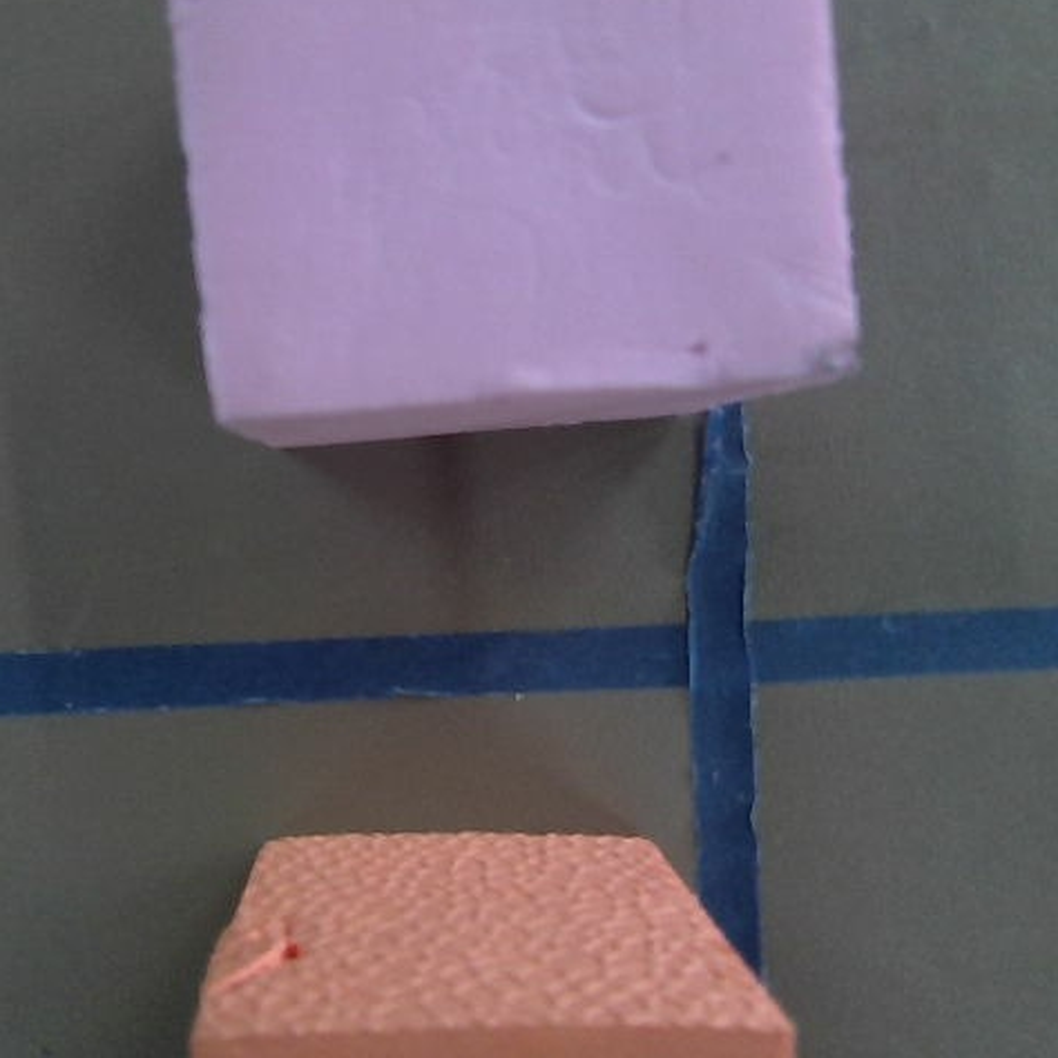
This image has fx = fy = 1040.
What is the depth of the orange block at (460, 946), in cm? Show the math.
Real span ≈ 5.7 cm
Edges: (217, 946), (731, 946)
Apparent span = 731 - 217 = 514 px
Depth = focal length * real span / apparent span = 1040 * 5.7 / 514 = 11.5 cm
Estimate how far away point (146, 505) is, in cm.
15.7
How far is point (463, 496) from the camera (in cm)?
15.7
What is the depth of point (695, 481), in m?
0.16
